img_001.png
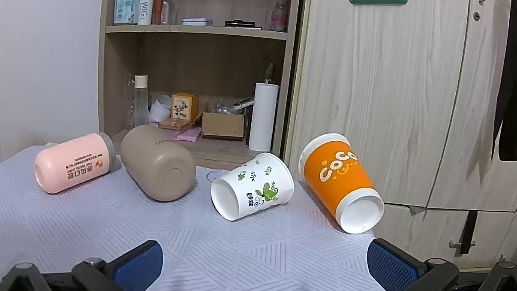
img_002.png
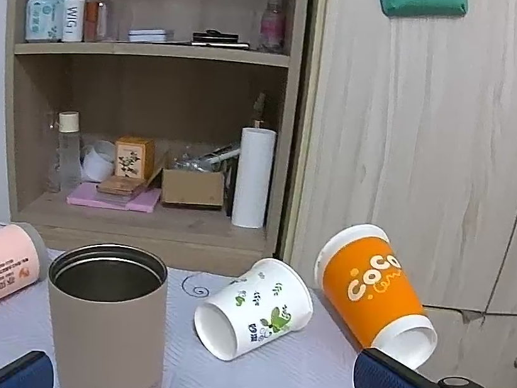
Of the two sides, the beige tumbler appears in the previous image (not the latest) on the left.
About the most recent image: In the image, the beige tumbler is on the left.
